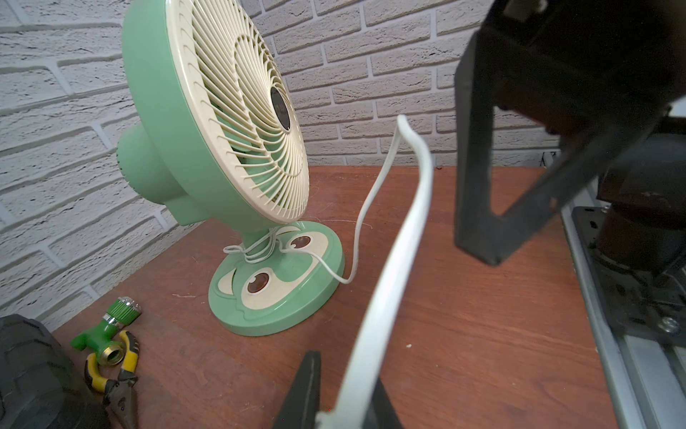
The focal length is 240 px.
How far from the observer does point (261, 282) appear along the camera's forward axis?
1.089 ft

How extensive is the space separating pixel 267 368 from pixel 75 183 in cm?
48.8

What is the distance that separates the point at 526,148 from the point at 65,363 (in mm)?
792

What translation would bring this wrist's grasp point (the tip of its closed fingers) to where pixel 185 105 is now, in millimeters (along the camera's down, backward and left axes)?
(-122, -66, 103)

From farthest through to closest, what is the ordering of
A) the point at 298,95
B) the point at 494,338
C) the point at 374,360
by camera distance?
the point at 298,95 > the point at 494,338 > the point at 374,360

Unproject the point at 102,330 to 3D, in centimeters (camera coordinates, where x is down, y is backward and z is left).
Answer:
(15.0, -34.2, 33.9)

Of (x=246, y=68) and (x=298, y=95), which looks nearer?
(x=246, y=68)

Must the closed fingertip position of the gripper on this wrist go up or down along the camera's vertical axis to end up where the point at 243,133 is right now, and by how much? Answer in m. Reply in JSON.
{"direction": "up", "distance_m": 0.117}

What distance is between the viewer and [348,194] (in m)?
0.537

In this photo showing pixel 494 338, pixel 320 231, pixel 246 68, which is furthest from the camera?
pixel 320 231

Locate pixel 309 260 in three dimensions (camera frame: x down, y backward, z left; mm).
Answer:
(56, -347, 42)

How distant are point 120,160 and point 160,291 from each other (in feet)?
0.820

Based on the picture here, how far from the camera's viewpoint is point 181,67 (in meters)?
0.156

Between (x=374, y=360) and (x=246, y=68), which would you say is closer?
(x=374, y=360)

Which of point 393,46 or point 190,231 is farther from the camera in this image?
point 190,231

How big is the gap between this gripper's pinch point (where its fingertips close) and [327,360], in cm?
18.6

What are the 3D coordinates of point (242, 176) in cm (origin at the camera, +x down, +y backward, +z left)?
(-3.2, -19.3, 7.7)

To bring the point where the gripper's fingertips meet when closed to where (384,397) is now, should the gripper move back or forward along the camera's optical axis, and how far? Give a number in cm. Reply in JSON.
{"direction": "back", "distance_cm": 2.9}

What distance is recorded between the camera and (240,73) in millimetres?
207

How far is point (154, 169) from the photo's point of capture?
9.82 inches

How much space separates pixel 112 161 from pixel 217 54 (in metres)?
0.465

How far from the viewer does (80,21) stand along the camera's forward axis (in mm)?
423

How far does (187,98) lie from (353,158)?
1.836 ft

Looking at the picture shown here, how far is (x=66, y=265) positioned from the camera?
436 millimetres

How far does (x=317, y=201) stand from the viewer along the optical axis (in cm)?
53.8

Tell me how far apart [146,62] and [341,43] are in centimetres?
49.9

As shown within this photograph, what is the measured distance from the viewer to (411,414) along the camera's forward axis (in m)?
0.207
